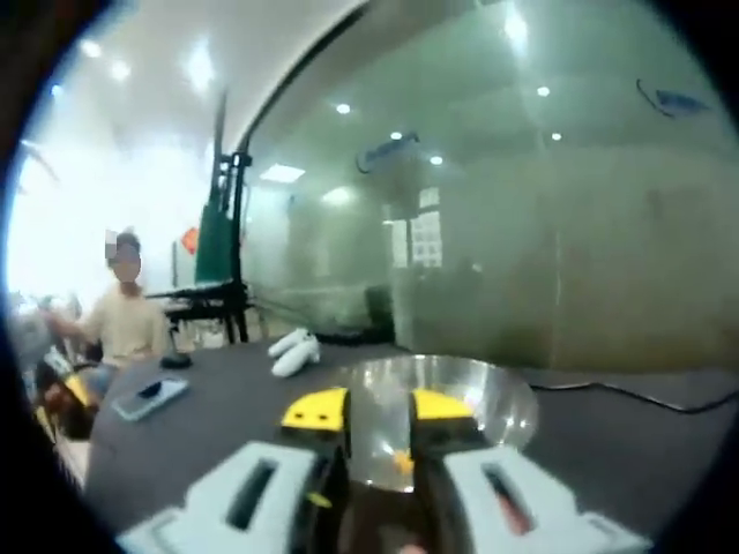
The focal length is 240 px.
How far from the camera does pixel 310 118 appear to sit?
892mm

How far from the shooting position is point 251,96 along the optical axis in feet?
4.456

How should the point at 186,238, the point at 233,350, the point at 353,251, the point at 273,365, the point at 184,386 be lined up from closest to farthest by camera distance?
the point at 184,386 → the point at 273,365 → the point at 233,350 → the point at 353,251 → the point at 186,238

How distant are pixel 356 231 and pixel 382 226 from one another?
0.364 feet

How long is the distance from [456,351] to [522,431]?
0.408 meters

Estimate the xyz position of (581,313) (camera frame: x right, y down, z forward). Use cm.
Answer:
(35.5, 5.8, 31.6)

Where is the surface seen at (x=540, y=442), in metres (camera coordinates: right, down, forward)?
(0.183, 0.184, 0.183)

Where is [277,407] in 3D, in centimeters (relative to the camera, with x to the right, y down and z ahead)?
(-15.2, 19.1, 30.5)

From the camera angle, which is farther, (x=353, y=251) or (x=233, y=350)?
(x=353, y=251)

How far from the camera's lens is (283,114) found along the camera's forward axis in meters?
1.165

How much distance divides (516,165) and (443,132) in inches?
7.71

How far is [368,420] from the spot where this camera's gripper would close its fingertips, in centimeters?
12.7

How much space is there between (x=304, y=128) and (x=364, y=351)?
0.990 m

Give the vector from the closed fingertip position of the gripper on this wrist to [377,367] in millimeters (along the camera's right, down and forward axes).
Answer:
(-14, 45, 139)

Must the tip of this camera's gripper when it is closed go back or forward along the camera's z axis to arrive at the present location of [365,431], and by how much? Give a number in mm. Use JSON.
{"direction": "forward", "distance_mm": 79}

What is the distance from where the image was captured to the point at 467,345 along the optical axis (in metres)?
0.503

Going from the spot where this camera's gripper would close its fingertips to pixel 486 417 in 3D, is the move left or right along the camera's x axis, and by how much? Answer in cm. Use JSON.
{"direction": "right", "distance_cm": 8.6}

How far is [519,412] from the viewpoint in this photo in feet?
0.505

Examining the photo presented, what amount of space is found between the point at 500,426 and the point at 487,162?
0.463 meters

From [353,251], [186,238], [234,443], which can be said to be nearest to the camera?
[234,443]

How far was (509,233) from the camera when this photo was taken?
41.1 cm

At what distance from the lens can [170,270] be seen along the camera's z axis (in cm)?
268.8

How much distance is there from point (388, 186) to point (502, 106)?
360 millimetres

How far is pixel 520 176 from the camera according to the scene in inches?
14.78

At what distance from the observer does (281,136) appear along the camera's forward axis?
1133mm

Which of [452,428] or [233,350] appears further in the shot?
[233,350]

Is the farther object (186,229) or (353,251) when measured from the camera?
(186,229)
